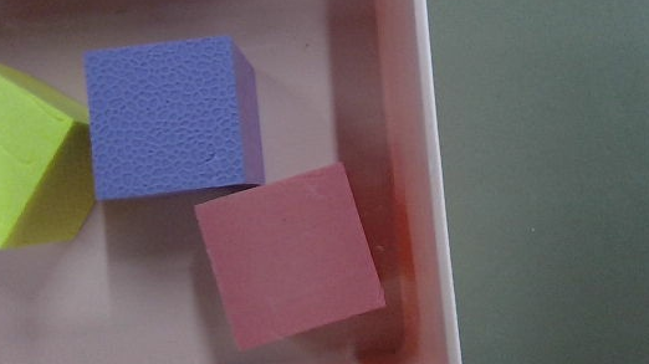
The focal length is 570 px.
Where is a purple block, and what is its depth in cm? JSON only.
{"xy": [173, 106], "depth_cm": 23.2}
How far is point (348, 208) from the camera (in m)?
0.233
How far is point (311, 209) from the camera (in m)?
0.233
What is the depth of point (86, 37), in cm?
29.7
